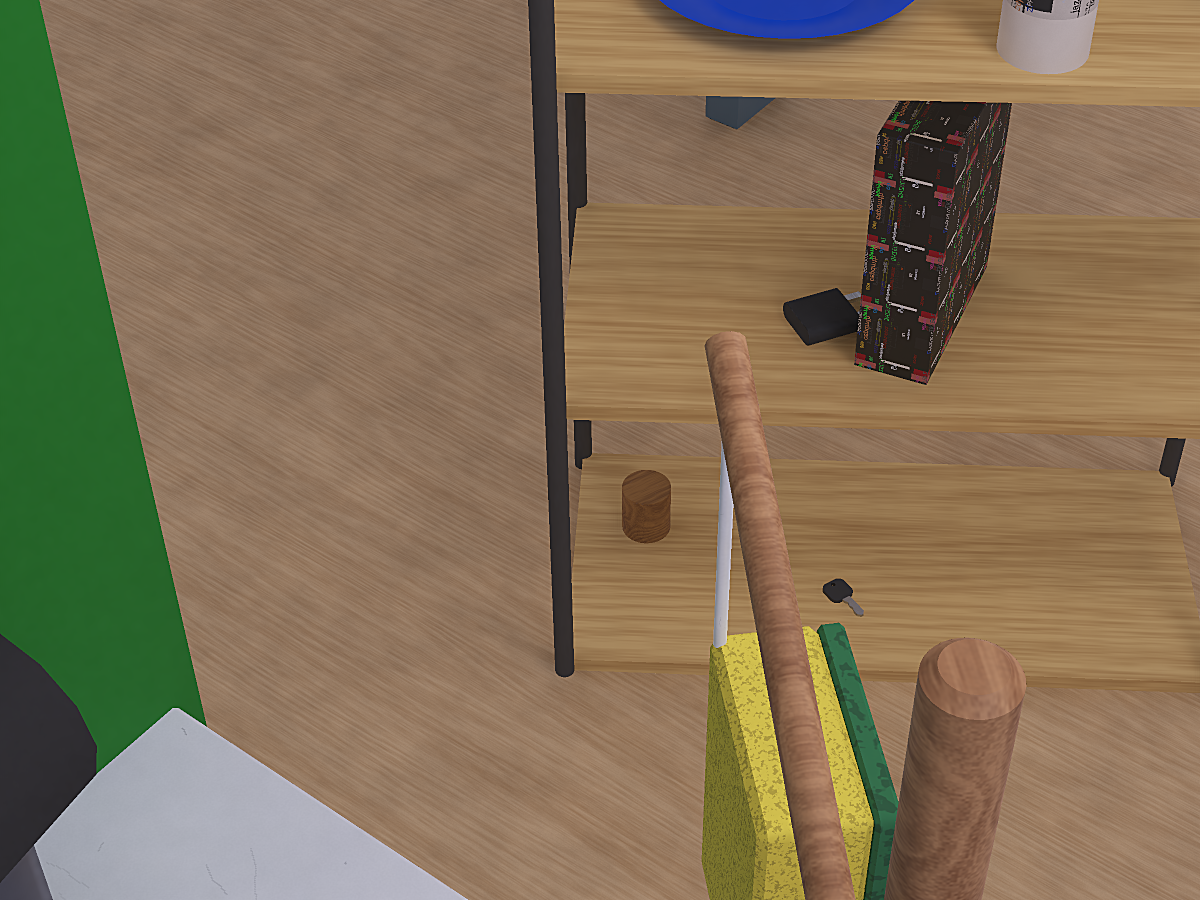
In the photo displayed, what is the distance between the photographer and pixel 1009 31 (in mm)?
1293

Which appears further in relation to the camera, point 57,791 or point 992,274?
point 992,274

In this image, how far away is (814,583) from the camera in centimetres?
176.1

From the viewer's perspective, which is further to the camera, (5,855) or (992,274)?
(992,274)

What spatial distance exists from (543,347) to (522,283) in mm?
644

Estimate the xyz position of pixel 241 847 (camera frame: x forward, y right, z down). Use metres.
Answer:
(0.660, -0.118, 0.131)

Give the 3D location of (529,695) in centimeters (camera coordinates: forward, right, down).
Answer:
(169.1, -5.9, 20.7)

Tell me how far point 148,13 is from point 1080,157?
1.142 metres

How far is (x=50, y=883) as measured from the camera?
65.1 cm

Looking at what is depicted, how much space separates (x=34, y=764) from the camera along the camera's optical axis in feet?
1.595

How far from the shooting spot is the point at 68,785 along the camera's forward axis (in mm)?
500

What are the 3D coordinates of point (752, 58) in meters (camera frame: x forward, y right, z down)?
(1.313, 0.100, -0.256)

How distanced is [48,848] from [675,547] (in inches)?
45.74

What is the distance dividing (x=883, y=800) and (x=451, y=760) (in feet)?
4.109

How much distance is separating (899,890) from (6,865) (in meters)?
0.299

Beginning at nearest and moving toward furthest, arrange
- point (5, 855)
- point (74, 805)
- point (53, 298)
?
point (5, 855) → point (53, 298) → point (74, 805)

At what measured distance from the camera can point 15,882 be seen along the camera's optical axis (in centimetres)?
50.6

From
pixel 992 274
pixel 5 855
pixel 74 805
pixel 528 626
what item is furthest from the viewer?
pixel 528 626

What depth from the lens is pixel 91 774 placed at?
0.511 metres

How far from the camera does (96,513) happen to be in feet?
2.052

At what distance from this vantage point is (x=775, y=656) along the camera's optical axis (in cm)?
35.9

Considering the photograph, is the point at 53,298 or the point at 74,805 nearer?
the point at 53,298

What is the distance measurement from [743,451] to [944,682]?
0.154m
